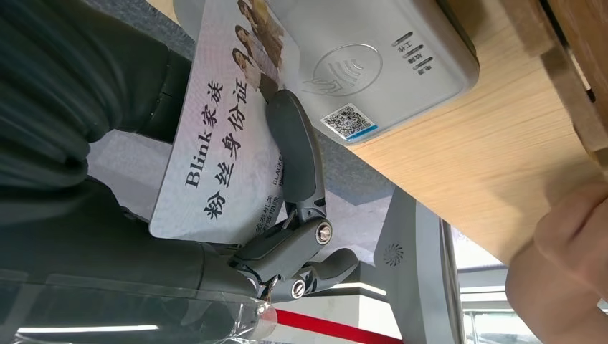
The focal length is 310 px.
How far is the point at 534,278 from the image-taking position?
1.243ft

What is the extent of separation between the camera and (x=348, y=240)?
10.392 ft

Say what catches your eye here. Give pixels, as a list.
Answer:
- ID card (214,154)
- white card reader (373,53)

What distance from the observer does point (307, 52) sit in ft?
0.464

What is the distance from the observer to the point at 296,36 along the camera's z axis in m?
0.135

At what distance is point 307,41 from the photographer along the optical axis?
0.446ft

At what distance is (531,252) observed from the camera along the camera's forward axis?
380 millimetres
